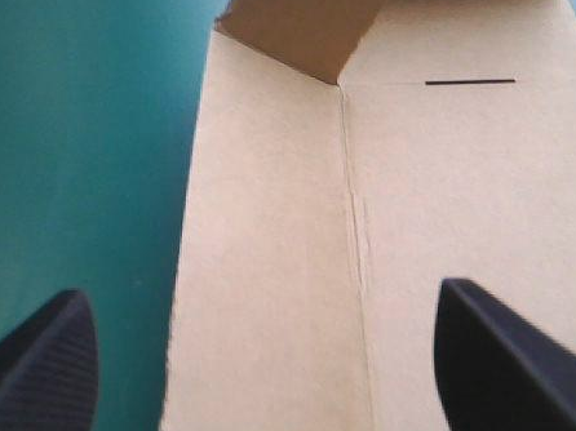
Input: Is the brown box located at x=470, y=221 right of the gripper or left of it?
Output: Right
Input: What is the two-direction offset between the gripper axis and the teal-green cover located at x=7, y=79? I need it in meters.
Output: Left 0.176 m, then down 0.033 m
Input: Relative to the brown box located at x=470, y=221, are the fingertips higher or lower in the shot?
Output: Lower
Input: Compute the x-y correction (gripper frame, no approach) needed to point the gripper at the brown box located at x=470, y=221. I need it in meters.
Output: Right 0.117 m, then down 0.083 m
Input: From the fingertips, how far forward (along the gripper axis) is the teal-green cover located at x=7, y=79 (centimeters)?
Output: About 34.6 cm
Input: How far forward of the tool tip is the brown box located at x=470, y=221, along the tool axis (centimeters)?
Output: About 21.6 cm
